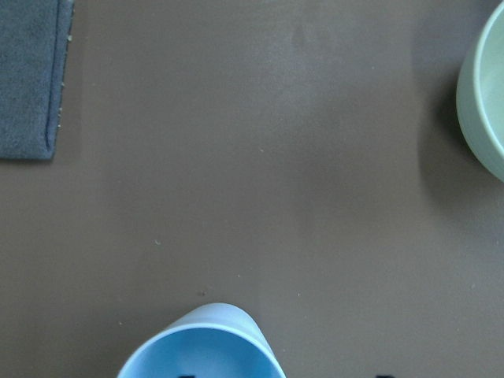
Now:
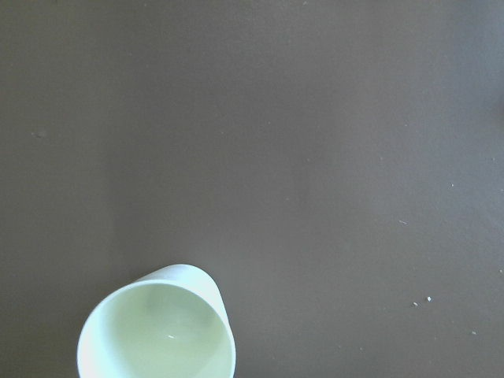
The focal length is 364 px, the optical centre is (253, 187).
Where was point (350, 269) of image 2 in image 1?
out of view
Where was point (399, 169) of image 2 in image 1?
out of view
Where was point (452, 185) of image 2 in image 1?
out of view
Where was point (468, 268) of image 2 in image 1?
out of view
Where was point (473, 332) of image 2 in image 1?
out of view
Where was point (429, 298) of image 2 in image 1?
out of view
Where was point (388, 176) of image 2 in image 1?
out of view
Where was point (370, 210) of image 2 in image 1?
out of view
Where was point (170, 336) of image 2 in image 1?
out of view
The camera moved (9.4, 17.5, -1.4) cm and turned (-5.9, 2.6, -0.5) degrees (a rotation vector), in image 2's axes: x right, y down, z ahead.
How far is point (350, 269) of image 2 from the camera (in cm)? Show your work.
Match in image 1: out of view, so can't triangulate
Depth by eye ≈ 26.9 cm
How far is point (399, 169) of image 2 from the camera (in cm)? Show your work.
Match in image 1: out of view, so can't triangulate
Depth by eye ≈ 27.0 cm
